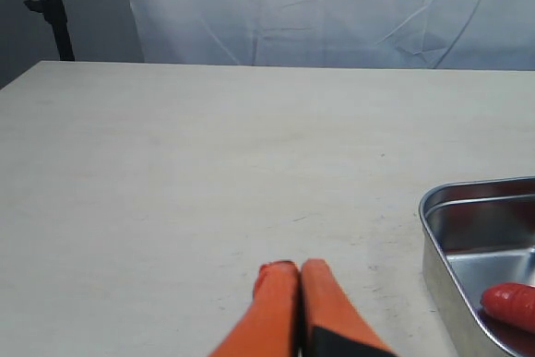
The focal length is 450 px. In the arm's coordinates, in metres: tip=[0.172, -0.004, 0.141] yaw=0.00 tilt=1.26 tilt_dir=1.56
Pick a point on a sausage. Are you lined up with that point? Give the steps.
Sausage: pixel (533, 310)
Going straight down, the gripper lands: below the picture
Error right in the picture ≈ 0.154 m
Error up in the picture ≈ 0.098 m
Picture right, in the arm's axes = (cos(yaw), sin(yaw)) = (cos(0.00), sin(0.00)) = (1.000, 0.000)
Picture up, in the arm's axes = (-sin(yaw), cos(yaw)) = (0.000, 1.000)
Move = error right * picture right + error up * picture up = 0.154 * (1.000, 0.000) + 0.098 * (0.000, 1.000) = (0.154, 0.098) m
New position = tip + move = (0.172, -0.004) + (0.154, 0.098) = (0.326, 0.094) m
Distance to move = sqrt(0.154^2 + 0.098^2) = 0.183 m
Lined up (within 0.02 m)? 0.183 >= 0.02, so no
